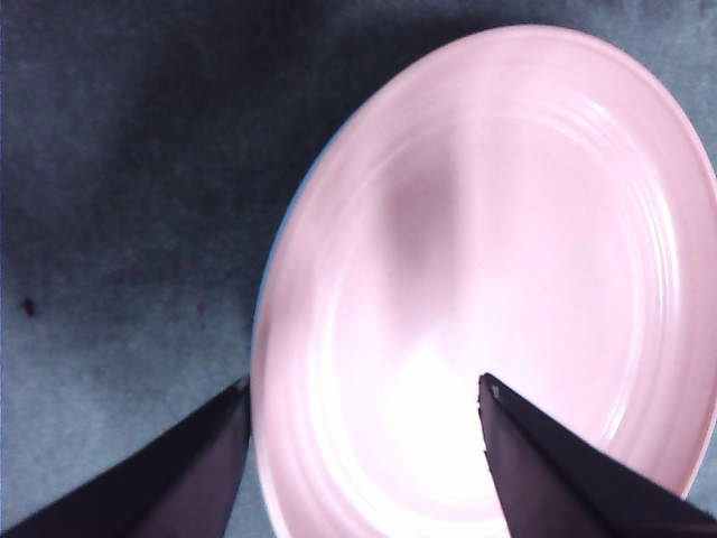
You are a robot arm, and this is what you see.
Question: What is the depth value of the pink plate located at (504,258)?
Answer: about 18.5 cm

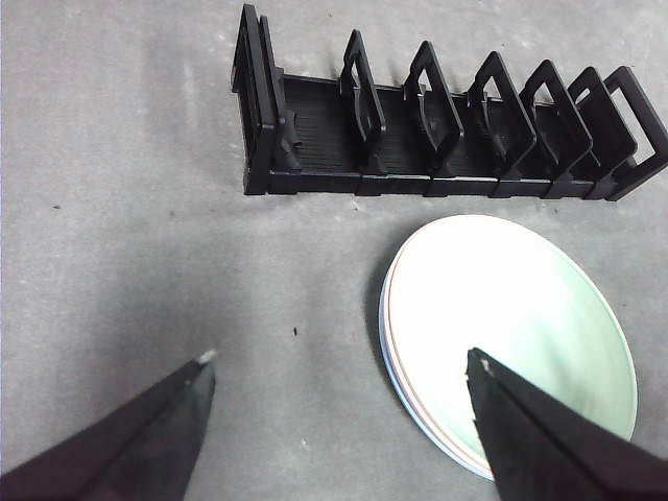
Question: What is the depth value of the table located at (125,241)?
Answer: about 32.1 cm

